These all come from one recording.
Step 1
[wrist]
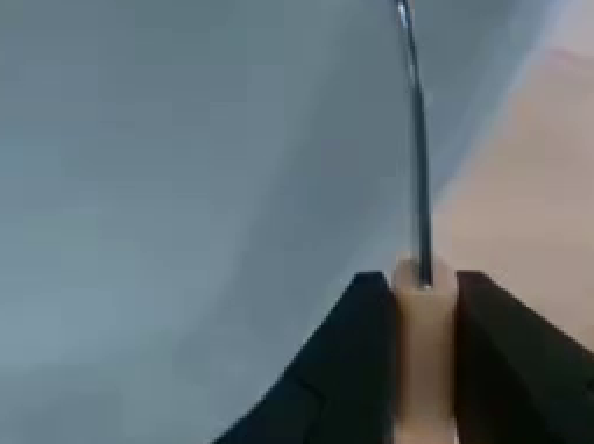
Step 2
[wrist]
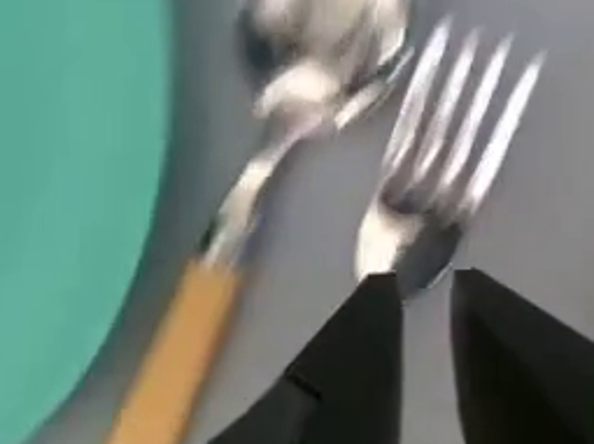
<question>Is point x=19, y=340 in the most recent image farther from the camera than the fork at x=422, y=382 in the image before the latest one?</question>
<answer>yes</answer>
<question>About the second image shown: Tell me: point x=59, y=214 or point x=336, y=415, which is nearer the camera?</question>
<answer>point x=336, y=415</answer>
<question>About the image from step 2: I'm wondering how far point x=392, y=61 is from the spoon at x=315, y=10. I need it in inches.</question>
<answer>about 0.8 in</answer>
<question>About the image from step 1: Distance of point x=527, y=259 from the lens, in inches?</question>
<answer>about 7.2 in</answer>
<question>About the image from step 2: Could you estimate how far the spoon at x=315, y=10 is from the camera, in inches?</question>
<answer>about 6.4 in</answer>
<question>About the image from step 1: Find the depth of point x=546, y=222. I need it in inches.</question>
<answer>about 6.9 in</answer>
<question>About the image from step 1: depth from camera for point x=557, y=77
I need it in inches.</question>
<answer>about 5.9 in</answer>
